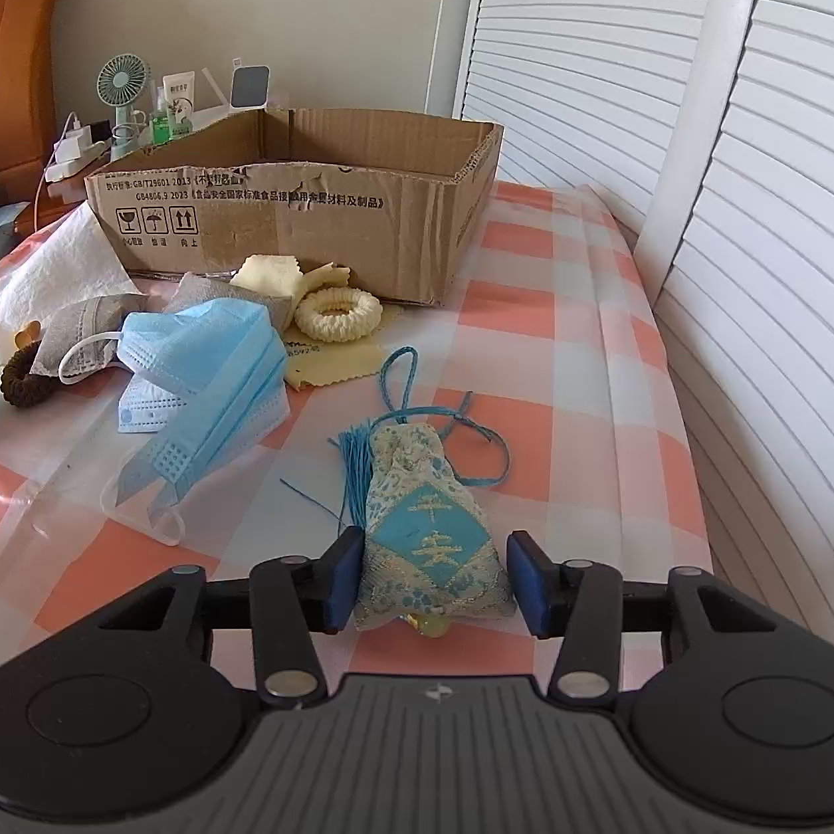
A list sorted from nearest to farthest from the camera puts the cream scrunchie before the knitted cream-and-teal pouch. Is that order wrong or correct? wrong
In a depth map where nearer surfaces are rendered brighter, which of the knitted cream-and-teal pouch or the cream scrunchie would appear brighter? the knitted cream-and-teal pouch
